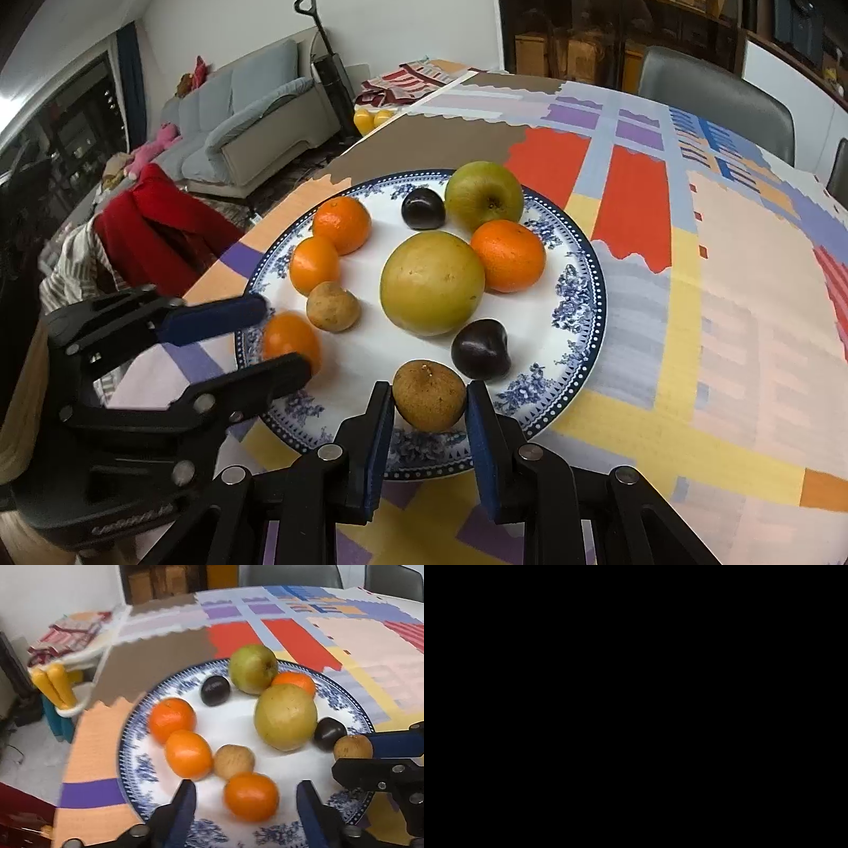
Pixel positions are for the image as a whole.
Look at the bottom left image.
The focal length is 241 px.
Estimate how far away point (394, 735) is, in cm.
13.6
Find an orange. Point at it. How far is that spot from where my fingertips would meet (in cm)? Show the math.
Where the fingertips would meet: pixel (245, 787), depth ≈ 13.1 cm
Orange: pixel (251, 797), depth ≈ 13.2 cm
Forward = object depth - fingertip depth = 13.2 - 13.1 = 0.1 cm
Right of the fingertips ≈ 0.3 cm
Down from the fingertips ≈ 0.6 cm
Distance = sqrt(forward^2 + right^2 + down^2) = sqrt(0.1^2 + 0.3^2 + 0.6^2) = 0.7 cm
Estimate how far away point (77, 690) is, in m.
1.033
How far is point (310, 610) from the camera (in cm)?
44.9
